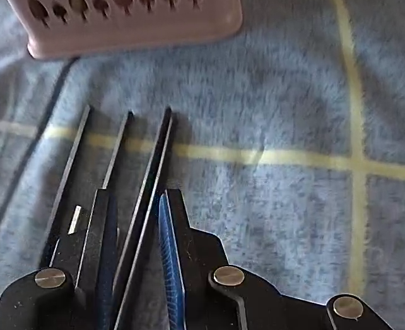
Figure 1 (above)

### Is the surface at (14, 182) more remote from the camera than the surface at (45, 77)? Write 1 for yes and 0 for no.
0

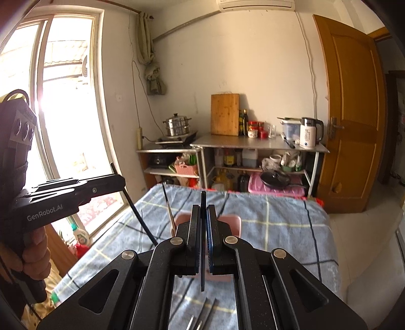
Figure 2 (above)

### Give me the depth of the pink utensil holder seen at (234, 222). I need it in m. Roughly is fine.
0.34 m

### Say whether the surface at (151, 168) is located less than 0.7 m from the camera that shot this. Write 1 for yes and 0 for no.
0

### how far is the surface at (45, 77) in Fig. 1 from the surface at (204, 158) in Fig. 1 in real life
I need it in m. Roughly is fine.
0.12 m

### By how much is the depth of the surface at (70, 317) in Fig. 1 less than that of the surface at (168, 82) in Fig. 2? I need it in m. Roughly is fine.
1.56 m

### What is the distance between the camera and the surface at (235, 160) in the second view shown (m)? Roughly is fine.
1.63 m

